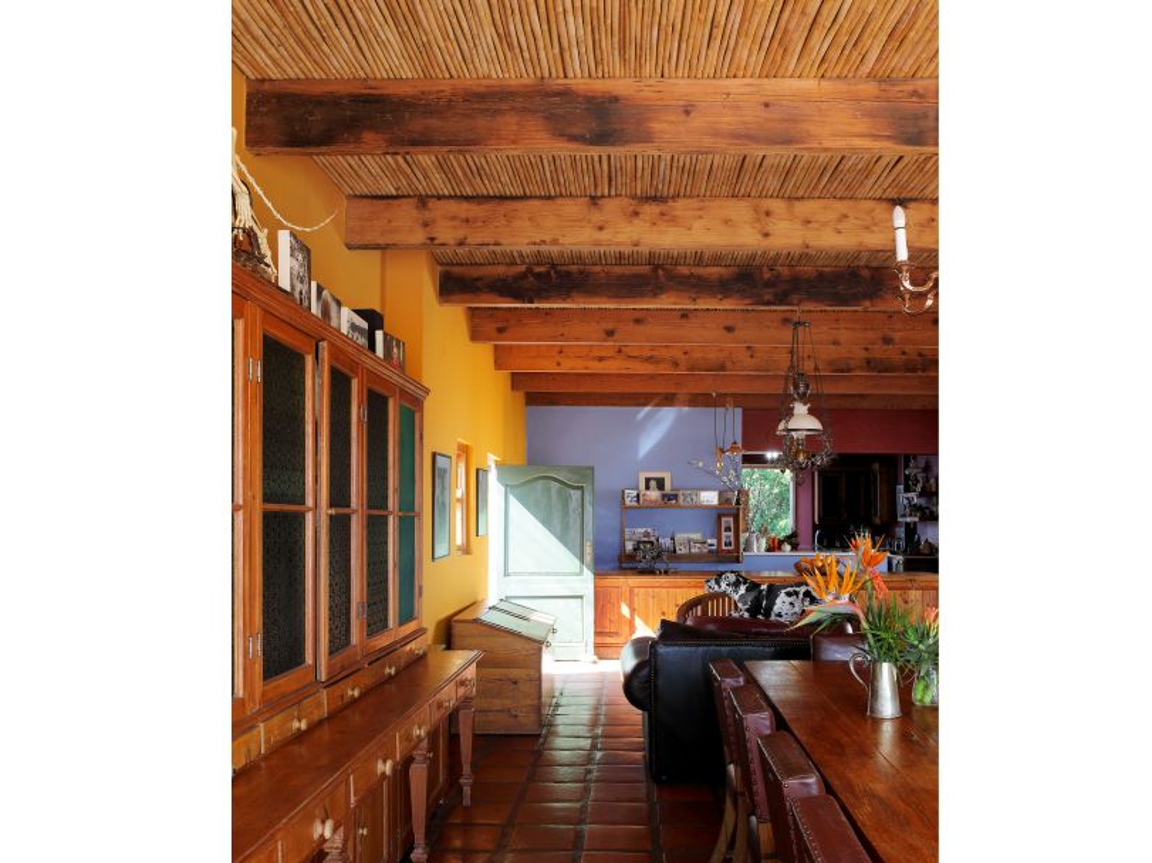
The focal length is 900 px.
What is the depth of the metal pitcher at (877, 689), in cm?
281.8
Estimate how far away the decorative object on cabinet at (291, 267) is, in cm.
264.3
